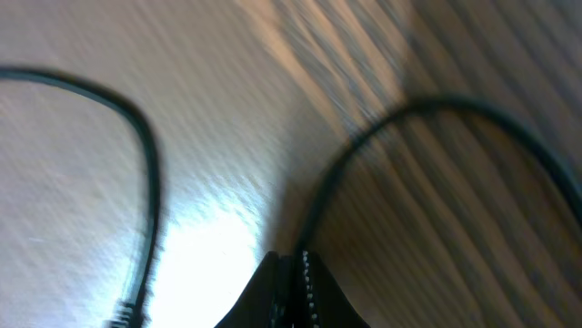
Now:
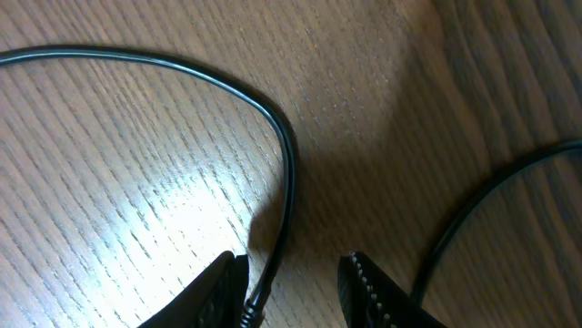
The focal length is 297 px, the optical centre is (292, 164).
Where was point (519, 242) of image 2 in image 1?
[391, 212]
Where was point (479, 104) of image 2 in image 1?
[324, 76]
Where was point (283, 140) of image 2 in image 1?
[140, 136]
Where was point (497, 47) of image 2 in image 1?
[332, 21]
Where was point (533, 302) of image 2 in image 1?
[417, 274]
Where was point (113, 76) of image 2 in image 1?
out of view
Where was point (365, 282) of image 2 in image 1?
on the gripper
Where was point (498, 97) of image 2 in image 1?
[341, 67]
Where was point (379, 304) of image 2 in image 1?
on the gripper
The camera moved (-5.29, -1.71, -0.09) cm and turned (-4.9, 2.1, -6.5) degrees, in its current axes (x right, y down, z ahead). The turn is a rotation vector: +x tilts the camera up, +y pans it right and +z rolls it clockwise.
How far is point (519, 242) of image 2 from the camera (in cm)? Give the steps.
In image 1: (391, 212)
Lens distortion: small
Corrected for the turn = (391, 212) rotated by (4.9, -2.1, 6.5) degrees = (374, 196)
Shift in x = 374 - 519 = -145 px
Pixels from centre = 374 - 292 = 82 px
Depth = (focal length * move right - pixels from centre * move ahead) / shift = (297 * (-5.29) - 82 * (-0.09)) / (-145) = (-1571.13 - (-7.38)) / (-145) = -1563.75 / (-145) = 10.8 cm
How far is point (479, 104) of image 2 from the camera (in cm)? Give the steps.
In image 1: (324, 76)
Lens distortion: small
Corrected for the turn = (324, 76) rotated by (4.9, -2.1, 6.5) degrees = (325, 52)
Shift in x = 325 - 479 = -154 px
Pixels from centre = 325 - 292 = 33 px
Depth = (focal length * move right - pixels from centre * move ahead) / shift = (297 * (-5.29) - 33 * (-0.09)) / (-154) = (-1571.13 - (-2.97)) / (-154) = -1568.16 / (-154) = 10.2 cm
